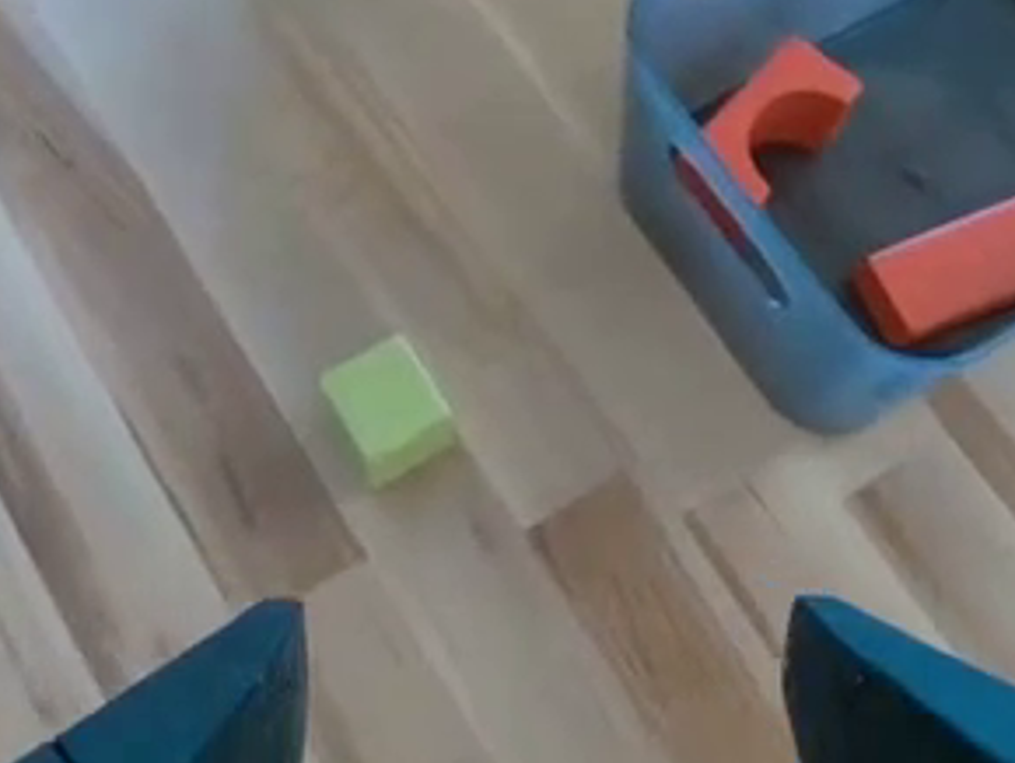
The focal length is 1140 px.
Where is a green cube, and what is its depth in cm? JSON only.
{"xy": [379, 390], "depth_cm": 33.5}
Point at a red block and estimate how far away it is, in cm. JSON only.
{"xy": [957, 274], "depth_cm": 36.6}
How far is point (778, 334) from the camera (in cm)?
33.1
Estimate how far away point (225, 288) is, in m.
0.376
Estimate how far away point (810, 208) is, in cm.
38.9
